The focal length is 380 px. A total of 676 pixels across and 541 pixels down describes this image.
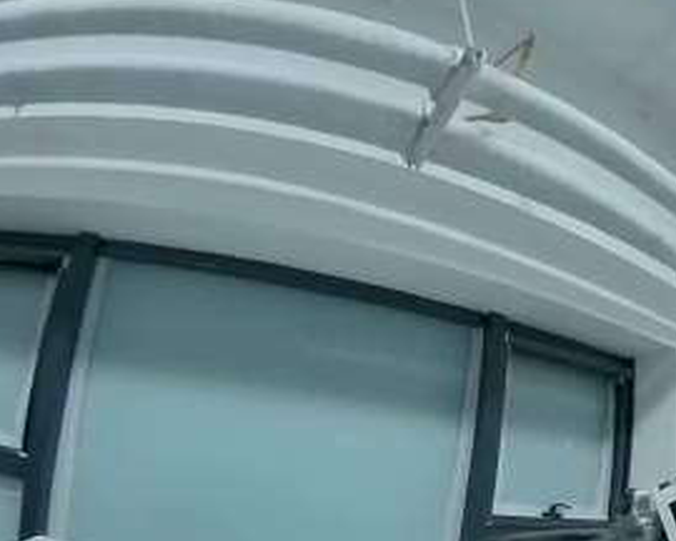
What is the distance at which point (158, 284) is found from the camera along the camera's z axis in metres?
1.428

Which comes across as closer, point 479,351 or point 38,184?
point 38,184

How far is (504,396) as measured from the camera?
4.753ft

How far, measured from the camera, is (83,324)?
128.3 cm

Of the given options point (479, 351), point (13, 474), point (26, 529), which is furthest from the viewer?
point (479, 351)

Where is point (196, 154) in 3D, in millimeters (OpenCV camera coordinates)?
(-457, -404, 1265)

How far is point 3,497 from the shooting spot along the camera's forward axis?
37.20 inches

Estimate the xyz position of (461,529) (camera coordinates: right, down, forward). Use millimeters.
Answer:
(519, 986, 1213)

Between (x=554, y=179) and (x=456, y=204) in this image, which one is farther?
(x=456, y=204)

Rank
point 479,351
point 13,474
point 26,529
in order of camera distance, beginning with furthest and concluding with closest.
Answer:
point 479,351 → point 13,474 → point 26,529

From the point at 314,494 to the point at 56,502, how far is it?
990 mm

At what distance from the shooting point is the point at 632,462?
4.796 ft

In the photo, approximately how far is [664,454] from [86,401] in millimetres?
2519

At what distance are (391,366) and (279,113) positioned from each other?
984 mm

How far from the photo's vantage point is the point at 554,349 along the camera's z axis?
159.3 cm

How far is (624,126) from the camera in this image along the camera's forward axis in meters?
1.872

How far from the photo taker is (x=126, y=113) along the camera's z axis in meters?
1.161

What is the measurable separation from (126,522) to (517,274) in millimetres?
1722

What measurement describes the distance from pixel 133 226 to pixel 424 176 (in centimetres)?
100.6

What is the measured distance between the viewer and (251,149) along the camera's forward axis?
125.9cm

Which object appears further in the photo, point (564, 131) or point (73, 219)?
point (73, 219)

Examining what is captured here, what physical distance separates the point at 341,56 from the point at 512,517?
1.699 m

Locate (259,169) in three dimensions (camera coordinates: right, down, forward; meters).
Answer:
(-0.256, -0.345, 1.302)
